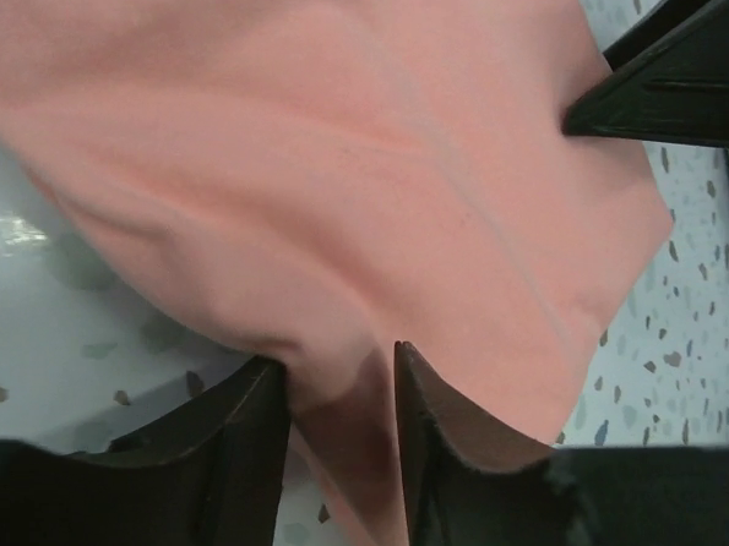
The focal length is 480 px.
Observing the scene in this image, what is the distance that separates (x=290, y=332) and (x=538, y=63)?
172mm

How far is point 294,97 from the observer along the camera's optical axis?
5.75 inches

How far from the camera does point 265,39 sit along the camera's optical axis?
0.458 feet

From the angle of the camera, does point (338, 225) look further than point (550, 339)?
No

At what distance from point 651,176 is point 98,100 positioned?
0.263 m

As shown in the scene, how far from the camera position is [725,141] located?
0.196 metres

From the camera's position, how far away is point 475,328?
179 mm

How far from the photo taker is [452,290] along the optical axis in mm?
173

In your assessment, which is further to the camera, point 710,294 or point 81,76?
point 710,294

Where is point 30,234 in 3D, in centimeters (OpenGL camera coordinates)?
(-8.6, 1.0, -12.2)

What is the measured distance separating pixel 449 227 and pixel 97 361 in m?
0.120

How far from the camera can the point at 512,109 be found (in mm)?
204

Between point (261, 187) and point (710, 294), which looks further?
point (710, 294)

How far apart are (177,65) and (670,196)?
0.373m

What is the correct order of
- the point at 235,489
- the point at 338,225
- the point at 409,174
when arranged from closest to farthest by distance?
the point at 235,489, the point at 338,225, the point at 409,174

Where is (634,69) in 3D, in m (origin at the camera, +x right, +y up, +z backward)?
(0.116, 0.088, -0.201)

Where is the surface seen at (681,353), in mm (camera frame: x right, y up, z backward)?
(245, -62, -362)

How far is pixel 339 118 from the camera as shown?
0.506 ft

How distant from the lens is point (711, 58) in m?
0.190

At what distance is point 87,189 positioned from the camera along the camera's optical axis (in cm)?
11.2

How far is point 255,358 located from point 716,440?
0.442 m

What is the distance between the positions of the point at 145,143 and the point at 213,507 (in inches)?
3.57

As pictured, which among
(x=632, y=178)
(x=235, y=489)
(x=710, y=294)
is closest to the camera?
(x=235, y=489)
